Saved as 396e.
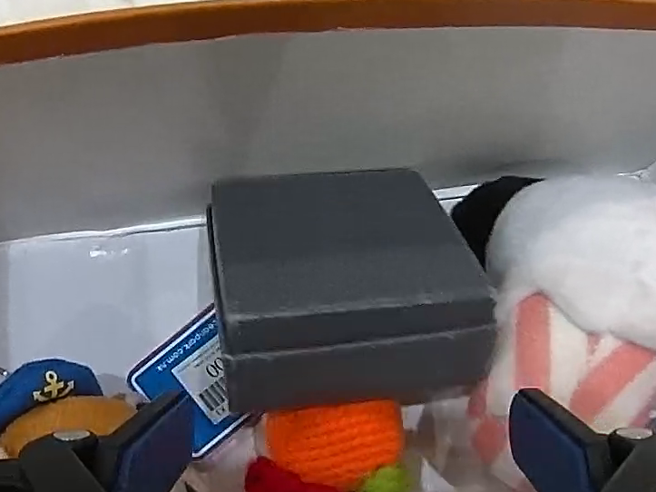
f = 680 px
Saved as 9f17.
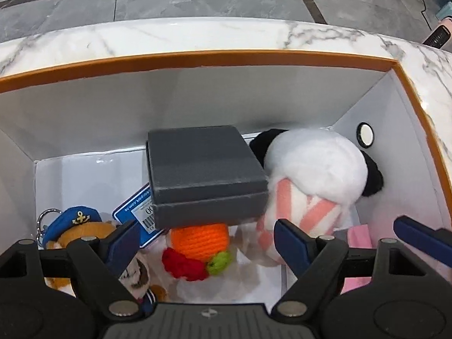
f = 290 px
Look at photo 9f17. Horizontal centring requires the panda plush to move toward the left.
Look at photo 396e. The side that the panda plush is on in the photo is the right.
